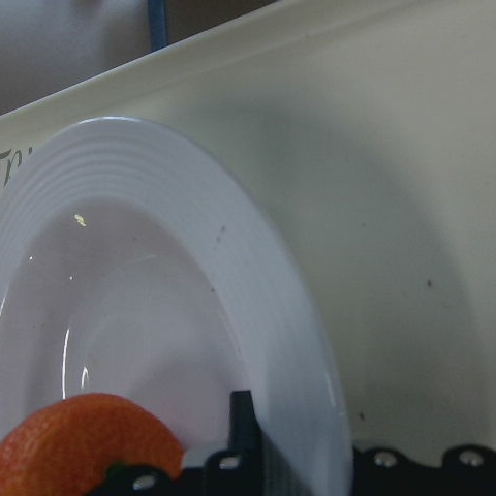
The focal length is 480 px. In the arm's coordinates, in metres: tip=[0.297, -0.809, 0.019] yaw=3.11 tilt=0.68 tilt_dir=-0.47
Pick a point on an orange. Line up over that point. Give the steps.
Orange: at (59, 454)
Going straight down, the gripper lands at: (272, 421)
Error right in the image ≈ -0.048 m
Error up in the image ≈ -0.007 m
Image right, in the arm's axes = (cos(yaw), sin(yaw)) = (cos(3.11), sin(3.11)) = (-1.000, 0.032)
Image up, in the arm's axes = (-sin(yaw), cos(yaw)) = (-0.032, -1.000)
Move = error right × image right + error up × image up = -0.048 × (-1.000, 0.032) + (-0.007) × (-0.032, -1.000) = (0.048, 0.005) m
Goal = tip + move = (0.297, -0.809) + (0.048, 0.005) = (0.345, -0.804) m
Distance to move = √(0.048² + 0.005²) = 0.048 m
Lined up to begin with (within 0.02 m)? 0.048 ≥ 0.02, so no
